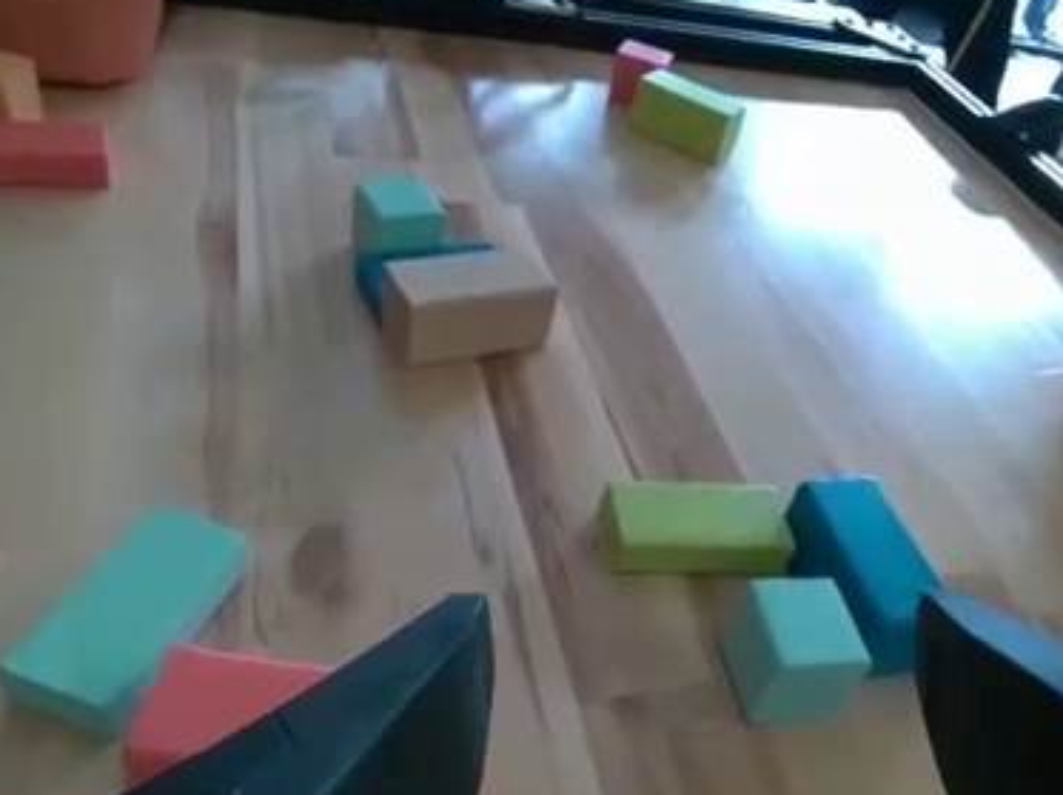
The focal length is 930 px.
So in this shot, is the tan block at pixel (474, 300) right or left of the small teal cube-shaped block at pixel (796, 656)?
left
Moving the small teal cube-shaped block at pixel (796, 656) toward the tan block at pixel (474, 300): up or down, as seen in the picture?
up
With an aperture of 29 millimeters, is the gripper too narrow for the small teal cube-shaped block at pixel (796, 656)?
Yes.
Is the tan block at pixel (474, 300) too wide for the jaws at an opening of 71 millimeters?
No.
